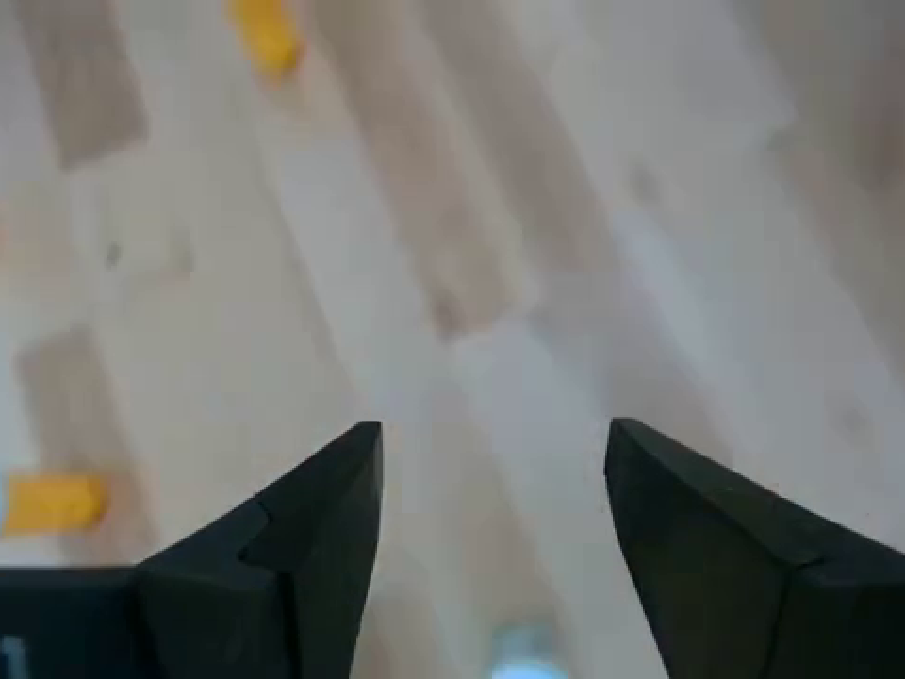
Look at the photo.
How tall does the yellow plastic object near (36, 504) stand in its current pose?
5.3 centimeters
